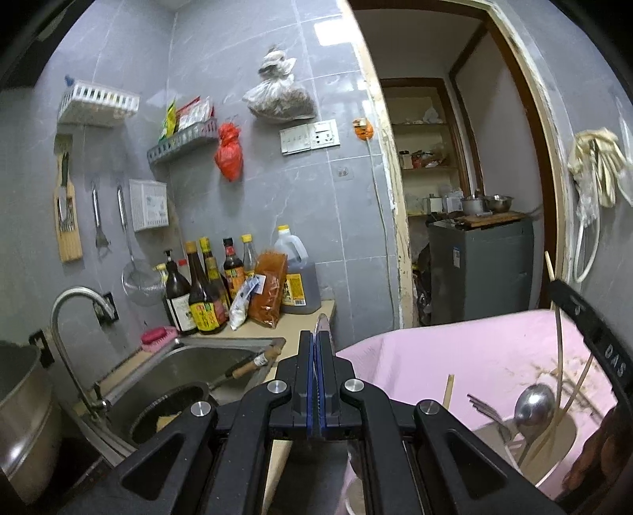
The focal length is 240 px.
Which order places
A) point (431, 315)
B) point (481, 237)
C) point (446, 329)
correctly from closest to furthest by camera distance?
point (446, 329)
point (481, 237)
point (431, 315)

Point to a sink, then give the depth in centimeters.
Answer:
(190, 368), 56.4 centimeters

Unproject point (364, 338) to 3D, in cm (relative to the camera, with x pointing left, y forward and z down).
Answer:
(-17.4, 78.6, 21.0)

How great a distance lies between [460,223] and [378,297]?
2.419ft

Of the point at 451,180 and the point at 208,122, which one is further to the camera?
the point at 451,180

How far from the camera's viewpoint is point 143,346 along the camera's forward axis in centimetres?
57.6

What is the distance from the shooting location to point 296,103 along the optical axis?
55.0 cm

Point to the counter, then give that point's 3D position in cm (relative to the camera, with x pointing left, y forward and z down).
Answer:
(292, 321), at (5.3, 66.4, 12.4)

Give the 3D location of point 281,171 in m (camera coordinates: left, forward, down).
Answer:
(0.092, 0.687, -0.315)

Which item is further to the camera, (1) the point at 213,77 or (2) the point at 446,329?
(1) the point at 213,77

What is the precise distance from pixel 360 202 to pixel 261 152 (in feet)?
1.126

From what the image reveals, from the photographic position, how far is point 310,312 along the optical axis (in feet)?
2.256

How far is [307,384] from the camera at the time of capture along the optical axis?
82mm

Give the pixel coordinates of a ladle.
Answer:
[532,404]

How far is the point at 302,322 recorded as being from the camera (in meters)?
0.643

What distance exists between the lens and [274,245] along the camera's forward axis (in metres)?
0.693

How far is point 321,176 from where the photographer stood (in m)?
0.670

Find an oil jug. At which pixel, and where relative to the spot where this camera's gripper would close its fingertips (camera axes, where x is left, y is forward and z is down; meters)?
(296, 277), offset (0.041, 0.529, -0.031)

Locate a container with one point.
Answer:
(554,447)

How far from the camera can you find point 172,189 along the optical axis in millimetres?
768

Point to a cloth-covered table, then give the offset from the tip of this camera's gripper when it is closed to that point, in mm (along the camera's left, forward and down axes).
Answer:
[455, 356], offset (-253, 230, 108)

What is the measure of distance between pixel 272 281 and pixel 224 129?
494mm

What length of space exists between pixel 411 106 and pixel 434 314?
5.761 ft
